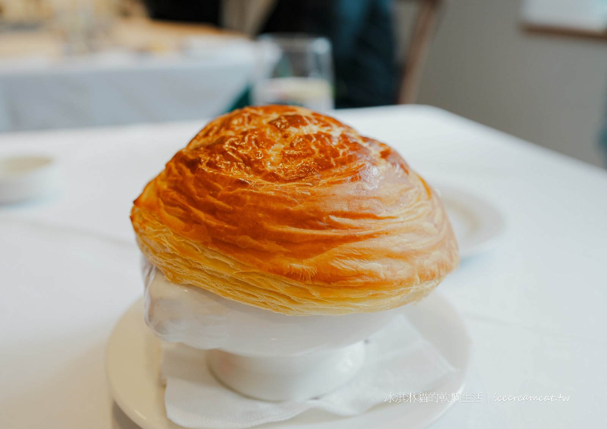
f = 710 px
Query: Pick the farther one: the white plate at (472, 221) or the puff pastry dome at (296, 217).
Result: white plate
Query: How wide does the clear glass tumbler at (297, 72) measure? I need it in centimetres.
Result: 7.2
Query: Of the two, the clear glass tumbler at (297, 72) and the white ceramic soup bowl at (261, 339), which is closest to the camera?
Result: white ceramic soup bowl
